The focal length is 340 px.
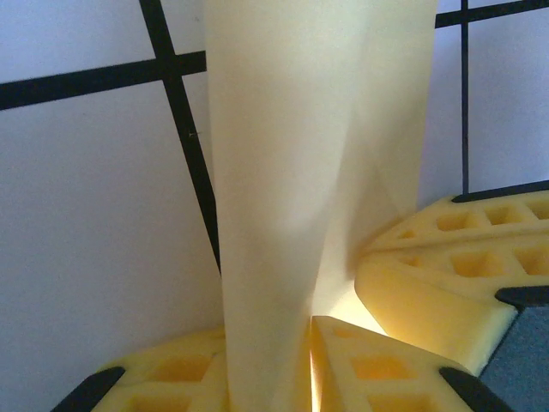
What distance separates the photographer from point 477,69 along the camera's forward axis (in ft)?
0.391

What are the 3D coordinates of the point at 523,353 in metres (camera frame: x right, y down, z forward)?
(0.053, 0.031, 0.071)

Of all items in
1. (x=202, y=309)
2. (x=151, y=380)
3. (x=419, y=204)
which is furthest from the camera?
(x=419, y=204)

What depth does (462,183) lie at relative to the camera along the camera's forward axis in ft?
0.425

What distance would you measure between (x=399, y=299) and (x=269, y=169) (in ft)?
0.161

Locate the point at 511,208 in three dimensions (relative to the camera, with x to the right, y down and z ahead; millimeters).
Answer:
(68, 0, 96)

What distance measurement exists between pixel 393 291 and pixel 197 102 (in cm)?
6.8

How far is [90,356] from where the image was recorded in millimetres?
70

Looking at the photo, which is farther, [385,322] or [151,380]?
[385,322]

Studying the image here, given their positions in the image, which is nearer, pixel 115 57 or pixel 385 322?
pixel 115 57

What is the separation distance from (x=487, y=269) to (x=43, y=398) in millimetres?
103

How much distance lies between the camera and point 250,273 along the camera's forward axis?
0.248 feet

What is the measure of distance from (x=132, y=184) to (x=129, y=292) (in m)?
0.023

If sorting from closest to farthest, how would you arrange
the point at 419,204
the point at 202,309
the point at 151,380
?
the point at 151,380 < the point at 202,309 < the point at 419,204

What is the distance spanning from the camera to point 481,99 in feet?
0.408

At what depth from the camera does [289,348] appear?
77mm

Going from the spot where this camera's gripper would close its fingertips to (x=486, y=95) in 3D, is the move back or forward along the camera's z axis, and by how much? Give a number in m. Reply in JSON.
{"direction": "forward", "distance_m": 0.032}

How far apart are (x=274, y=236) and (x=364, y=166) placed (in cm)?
3.7

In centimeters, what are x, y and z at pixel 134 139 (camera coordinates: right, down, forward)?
(-2.7, -1.3, 6.6)

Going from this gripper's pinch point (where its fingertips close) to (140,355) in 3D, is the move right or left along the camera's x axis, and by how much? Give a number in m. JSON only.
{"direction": "left", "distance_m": 0.028}

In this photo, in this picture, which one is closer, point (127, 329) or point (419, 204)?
point (127, 329)

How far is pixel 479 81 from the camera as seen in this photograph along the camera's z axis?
121 mm

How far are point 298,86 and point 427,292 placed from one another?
5.7 cm

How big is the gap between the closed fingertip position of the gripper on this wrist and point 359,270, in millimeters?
29

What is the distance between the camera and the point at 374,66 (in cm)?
9.1

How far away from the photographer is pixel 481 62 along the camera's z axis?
0.392ft

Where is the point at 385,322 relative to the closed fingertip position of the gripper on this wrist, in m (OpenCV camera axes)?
(0.030, -0.002, 0.001)
